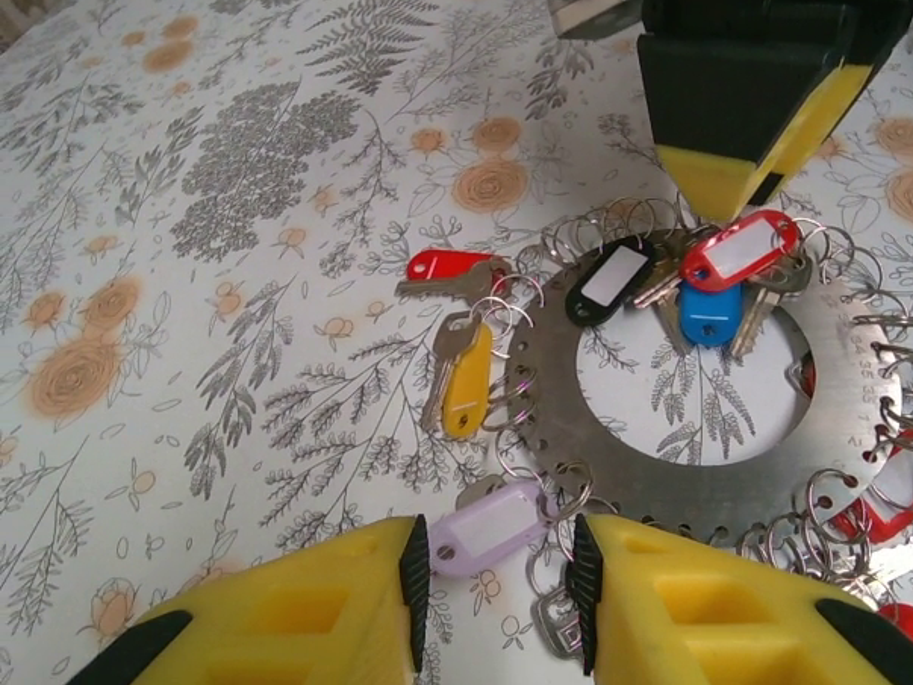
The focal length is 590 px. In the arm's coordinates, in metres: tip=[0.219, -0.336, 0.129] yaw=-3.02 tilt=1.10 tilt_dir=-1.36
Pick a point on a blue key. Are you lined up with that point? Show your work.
Blue key: pixel (707, 315)
Going straight down, the gripper lands at: (560, 650)
Error right in the picture ≈ 0.067 m
Error up in the picture ≈ 0.113 m
Picture right, in the arm's axes = (cos(yaw), sin(yaw)) = (cos(-3.02), sin(-3.02)) = (-0.993, -0.121)
Picture up, in the arm's axes = (-sin(yaw), cos(yaw)) = (0.121, -0.993)
Move = error right * picture right + error up * picture up = 0.067 * (-0.993, -0.121) + 0.113 * (0.121, -0.993) = (-0.053, -0.120) m
Target = tip + move = (0.219, -0.336) + (-0.053, -0.120) = (0.166, -0.456) m
Length of the move = sqrt((-0.053)^2 + (-0.120)^2) = 0.131 m
Lined up (within 0.02 m)? 0.131 >= 0.02, so no
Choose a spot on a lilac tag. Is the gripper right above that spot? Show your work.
Lilac tag: pixel (486, 526)
Going straight down, the gripper lands at: (560, 650)
Error right in the picture ≈ -0.023 m
Error up in the picture ≈ 0.038 m
Picture right, in the arm's axes = (cos(yaw), sin(yaw)) = (cos(-3.02), sin(-3.02)) = (-0.993, -0.121)
Picture up, in the arm's axes = (-sin(yaw), cos(yaw)) = (0.121, -0.993)
Move = error right * picture right + error up * picture up = -0.023 * (-0.993, -0.121) + 0.038 * (0.121, -0.993) = (0.027, -0.035) m
Target = tip + move = (0.219, -0.336) + (0.027, -0.035) = (0.246, -0.371) m
Length of the move = sqrt(0.027^2 + (-0.035)^2) = 0.044 m
Lined up (within 0.02 m)? 0.044 >= 0.02, so no
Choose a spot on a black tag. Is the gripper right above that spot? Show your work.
Black tag: pixel (612, 282)
Going straight down, the gripper lands at: (560, 650)
Error right in the picture ≈ 0.032 m
Error up in the picture ≈ 0.134 m
Picture right, in the arm's axes = (cos(yaw), sin(yaw)) = (cos(-3.02), sin(-3.02)) = (-0.993, -0.121)
Picture up, in the arm's axes = (-sin(yaw), cos(yaw)) = (0.121, -0.993)
Move = error right * picture right + error up * picture up = 0.032 * (-0.993, -0.121) + 0.134 * (0.121, -0.993) = (-0.016, -0.137) m
Target = tip + move = (0.219, -0.336) + (-0.016, -0.137) = (0.203, -0.473) m
Length of the move = sqrt((-0.016)^2 + (-0.137)^2) = 0.138 m
Lined up (within 0.02 m)? 0.138 >= 0.02, so no
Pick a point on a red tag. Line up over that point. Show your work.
Red tag: pixel (739, 250)
Going straight down, the gripper lands at: (560, 650)
Error right in the picture ≈ 0.084 m
Error up in the picture ≈ 0.139 m
Picture right, in the arm's axes = (cos(yaw), sin(yaw)) = (cos(-3.02), sin(-3.02)) = (-0.993, -0.121)
Picture up, in the arm's axes = (-sin(yaw), cos(yaw)) = (0.121, -0.993)
Move = error right * picture right + error up * picture up = 0.084 * (-0.993, -0.121) + 0.139 * (0.121, -0.993) = (-0.067, -0.148) m
Target = tip + move = (0.219, -0.336) + (-0.067, -0.148) = (0.152, -0.484) m
Length of the move = sqrt((-0.067)^2 + (-0.148)^2) = 0.162 m
Lined up before the move (within 0.02 m)? 0.162 >= 0.02, so no
